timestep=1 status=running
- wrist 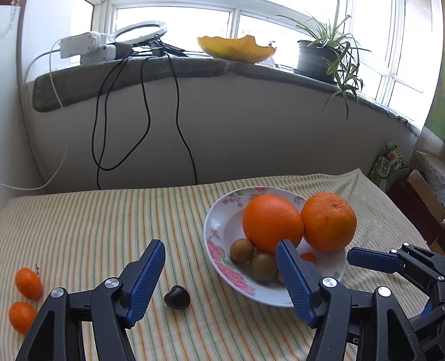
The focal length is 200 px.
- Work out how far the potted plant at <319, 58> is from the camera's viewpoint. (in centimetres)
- 44.3 cm
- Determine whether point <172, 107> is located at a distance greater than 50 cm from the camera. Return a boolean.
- False
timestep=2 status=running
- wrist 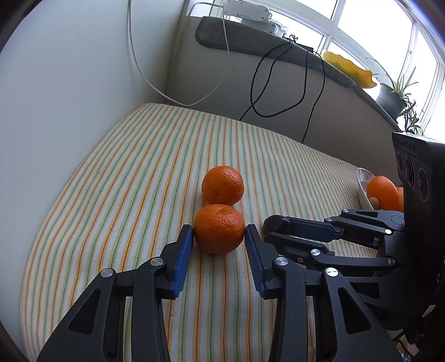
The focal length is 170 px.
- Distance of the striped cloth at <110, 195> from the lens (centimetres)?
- 13.5 cm
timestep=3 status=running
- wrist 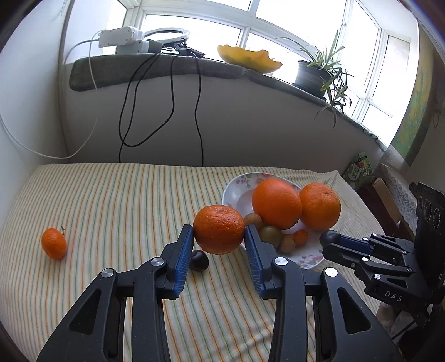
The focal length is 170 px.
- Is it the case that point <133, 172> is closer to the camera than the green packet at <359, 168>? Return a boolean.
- True
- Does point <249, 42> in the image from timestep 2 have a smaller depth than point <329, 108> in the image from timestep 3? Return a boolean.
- True
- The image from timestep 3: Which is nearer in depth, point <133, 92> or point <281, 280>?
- Point <281, 280>
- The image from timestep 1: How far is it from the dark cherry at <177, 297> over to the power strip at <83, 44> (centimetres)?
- 47.1 cm
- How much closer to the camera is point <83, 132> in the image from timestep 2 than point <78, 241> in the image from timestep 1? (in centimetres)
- 6.5 cm
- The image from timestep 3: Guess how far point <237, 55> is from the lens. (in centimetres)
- 34.1 cm
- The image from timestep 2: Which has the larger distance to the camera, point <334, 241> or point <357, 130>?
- Point <357, 130>
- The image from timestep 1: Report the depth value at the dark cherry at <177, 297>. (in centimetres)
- 16.2 cm
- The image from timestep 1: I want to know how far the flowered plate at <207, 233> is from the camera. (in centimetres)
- 21.3 cm
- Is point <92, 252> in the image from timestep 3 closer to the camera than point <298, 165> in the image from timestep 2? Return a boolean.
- True
